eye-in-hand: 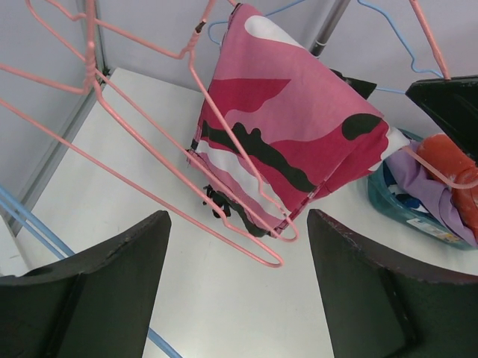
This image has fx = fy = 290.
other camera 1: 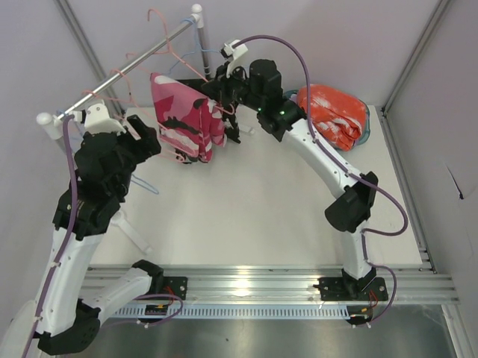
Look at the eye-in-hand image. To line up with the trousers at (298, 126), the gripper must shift right.
